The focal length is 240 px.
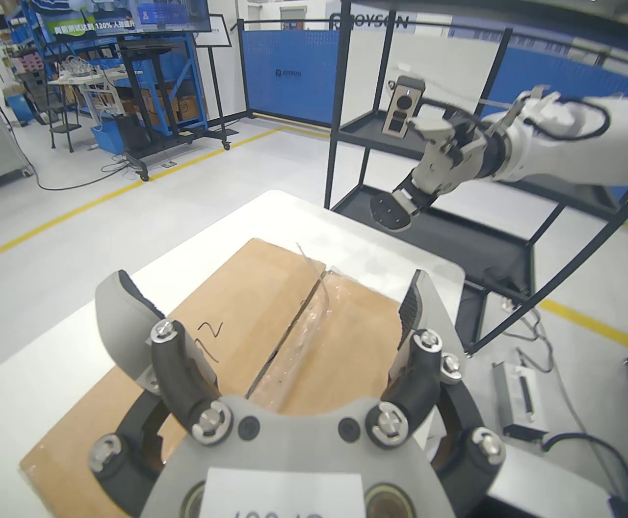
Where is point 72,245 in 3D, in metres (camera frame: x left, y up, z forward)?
(1.490, 0.121, 1.455)

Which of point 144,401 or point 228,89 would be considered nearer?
point 144,401

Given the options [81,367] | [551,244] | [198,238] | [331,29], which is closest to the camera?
[81,367]

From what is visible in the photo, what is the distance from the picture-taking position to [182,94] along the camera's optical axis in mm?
2698

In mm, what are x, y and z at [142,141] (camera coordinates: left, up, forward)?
(1495, 1154, 2141)

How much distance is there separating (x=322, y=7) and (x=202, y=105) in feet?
6.052

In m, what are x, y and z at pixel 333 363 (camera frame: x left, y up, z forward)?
(-0.031, -0.093, 0.219)

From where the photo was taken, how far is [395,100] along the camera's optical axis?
0.939 feet

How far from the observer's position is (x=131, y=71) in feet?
6.097

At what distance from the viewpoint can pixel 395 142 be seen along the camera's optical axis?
70.7cm

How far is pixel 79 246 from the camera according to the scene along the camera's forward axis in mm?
1444

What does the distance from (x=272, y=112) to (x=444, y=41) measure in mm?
2243

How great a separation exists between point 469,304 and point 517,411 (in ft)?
1.576

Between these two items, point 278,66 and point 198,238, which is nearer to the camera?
point 198,238

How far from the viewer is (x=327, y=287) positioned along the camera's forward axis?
27.9 cm

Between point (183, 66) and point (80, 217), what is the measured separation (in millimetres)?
2092

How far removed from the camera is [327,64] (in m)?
2.593

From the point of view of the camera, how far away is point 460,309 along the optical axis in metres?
1.112

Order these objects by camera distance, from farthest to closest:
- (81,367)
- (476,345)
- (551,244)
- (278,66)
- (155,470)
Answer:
(278,66), (551,244), (476,345), (81,367), (155,470)

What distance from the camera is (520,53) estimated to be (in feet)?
5.566

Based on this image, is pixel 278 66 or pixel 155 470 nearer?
pixel 155 470

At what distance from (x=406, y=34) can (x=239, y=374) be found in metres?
3.127

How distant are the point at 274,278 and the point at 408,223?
0.598ft
